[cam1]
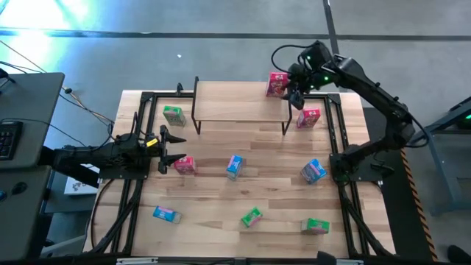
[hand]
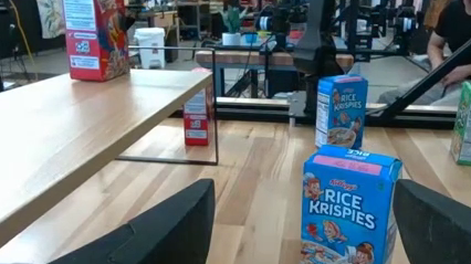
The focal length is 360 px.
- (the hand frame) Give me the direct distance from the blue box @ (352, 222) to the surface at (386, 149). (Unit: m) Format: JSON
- {"estimate_m": 0.371}
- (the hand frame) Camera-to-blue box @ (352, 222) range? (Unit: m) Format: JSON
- {"estimate_m": 0.282}
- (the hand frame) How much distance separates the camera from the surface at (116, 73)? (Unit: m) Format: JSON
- {"estimate_m": 0.502}
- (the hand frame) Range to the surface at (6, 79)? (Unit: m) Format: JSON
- {"estimate_m": 4.309}
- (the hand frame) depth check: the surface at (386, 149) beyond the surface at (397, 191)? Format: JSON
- {"estimate": true}
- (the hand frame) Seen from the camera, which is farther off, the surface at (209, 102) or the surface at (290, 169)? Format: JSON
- {"estimate": "surface at (209, 102)"}
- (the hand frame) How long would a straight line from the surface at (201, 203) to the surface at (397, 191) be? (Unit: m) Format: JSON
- {"estimate_m": 0.056}
